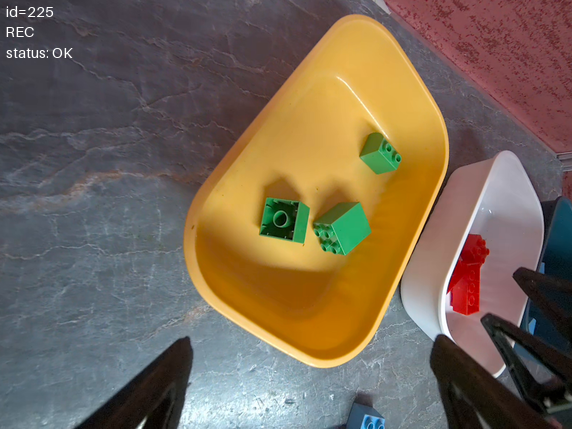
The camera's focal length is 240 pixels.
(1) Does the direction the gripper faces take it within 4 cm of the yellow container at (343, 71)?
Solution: No
